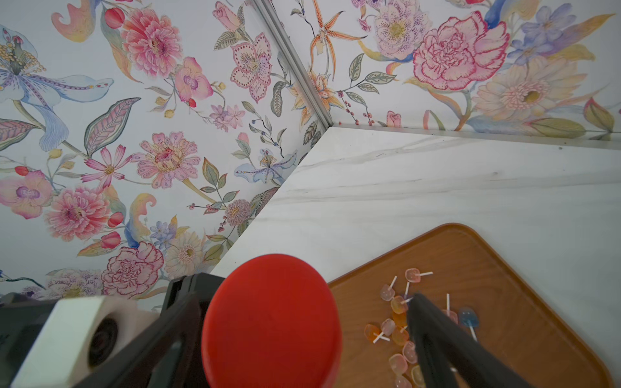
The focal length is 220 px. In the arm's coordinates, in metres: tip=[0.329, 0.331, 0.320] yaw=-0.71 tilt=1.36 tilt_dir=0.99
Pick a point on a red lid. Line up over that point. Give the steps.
Red lid: at (270, 341)
Spot straight below the gripper: (316, 318)
Error right in the image ≈ -0.018 m
Error up in the image ≈ -0.009 m
Image right, in the arm's axes = (cos(yaw), sin(yaw)) = (cos(-0.71), sin(-0.71)) = (0.758, -0.652)
Image up, in the arm's axes = (-sin(yaw), cos(yaw)) = (0.652, 0.758)
Move = error right × image right + error up × image up = -0.018 × (0.758, -0.652) + (-0.009) × (0.652, 0.758) = (-0.020, 0.005) m
Target = tip + move = (0.329, 0.331) + (-0.020, 0.005) = (0.309, 0.336) m
Length of the move = √((-0.020)² + 0.005²) = 0.021 m
Already lined up (within 0.02 m)? 0.021 ≥ 0.02, so no
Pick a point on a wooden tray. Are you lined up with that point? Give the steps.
Wooden tray: at (525, 334)
Spot straight below the gripper: (316, 318)
Error right in the image ≈ 0.125 m
Error up in the image ≈ 0.051 m (measured parallel to the ground, though from here the point appears below the landing spot)
Image right, in the arm's axes = (cos(yaw), sin(yaw)) = (cos(-0.71), sin(-0.71)) = (0.758, -0.652)
Image up, in the arm's axes = (-sin(yaw), cos(yaw)) = (0.652, 0.758)
Move = error right × image right + error up × image up = 0.125 × (0.758, -0.652) + 0.051 × (0.652, 0.758) = (0.128, -0.043) m
Target = tip + move = (0.329, 0.331) + (0.128, -0.043) = (0.457, 0.288) m
Length of the move = √(0.128² + (-0.043)²) = 0.135 m
Lined up (within 0.02 m)? 0.135 ≥ 0.02, so no
